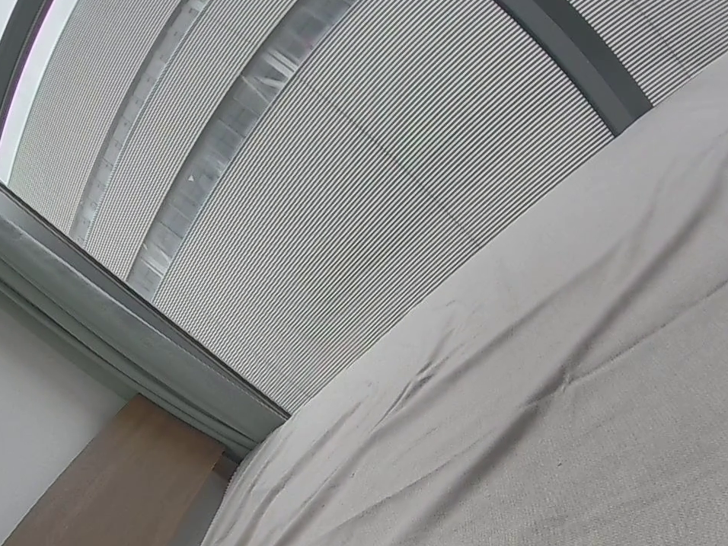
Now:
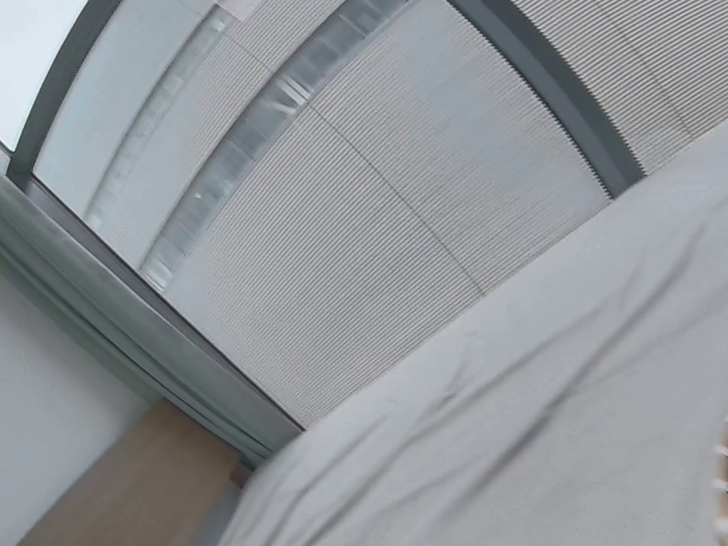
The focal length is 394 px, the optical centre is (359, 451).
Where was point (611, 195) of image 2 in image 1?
[614, 132]
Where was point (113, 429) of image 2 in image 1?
[87, 431]
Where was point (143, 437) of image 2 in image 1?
[117, 437]
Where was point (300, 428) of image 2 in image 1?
[285, 415]
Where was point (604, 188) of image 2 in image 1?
[607, 126]
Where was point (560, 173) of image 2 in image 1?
[554, 111]
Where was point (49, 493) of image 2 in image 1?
[22, 504]
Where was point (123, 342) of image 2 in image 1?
[92, 338]
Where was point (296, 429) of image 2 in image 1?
[280, 416]
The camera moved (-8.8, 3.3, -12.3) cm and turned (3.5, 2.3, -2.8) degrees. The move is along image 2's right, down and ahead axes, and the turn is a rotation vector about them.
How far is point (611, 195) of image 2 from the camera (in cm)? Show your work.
Same point in image 1: (614, 132)
Lens distortion: too large to triangulate
Depth ≈ 88.6 cm
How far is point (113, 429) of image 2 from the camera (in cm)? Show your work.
Same point in image 1: (87, 431)
Lens distortion: too large to triangulate
Depth ≈ 128.1 cm
